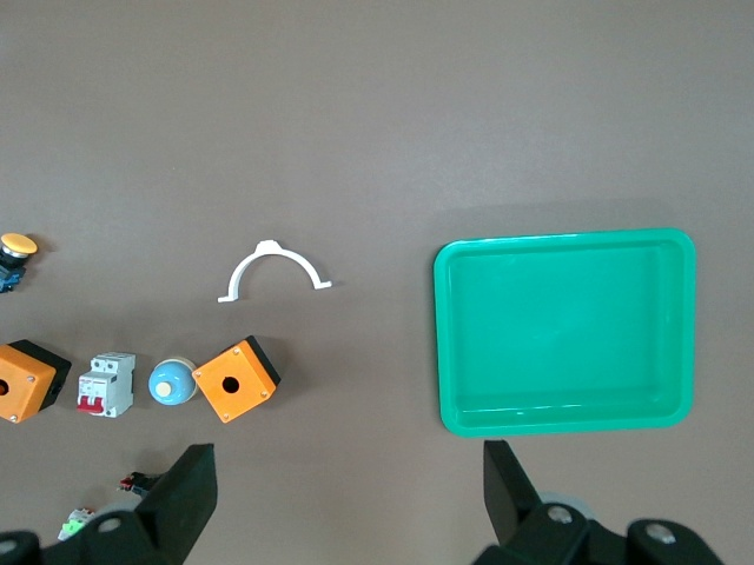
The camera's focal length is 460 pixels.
Q: Tell me how far into the scene the breaker at pixel (106, 387) sits, measured from the camera. Answer in inches.
A: 22.5 in
Q: What's the actual width across the breaker at pixel (106, 387) in inches?
A: 2.6 in
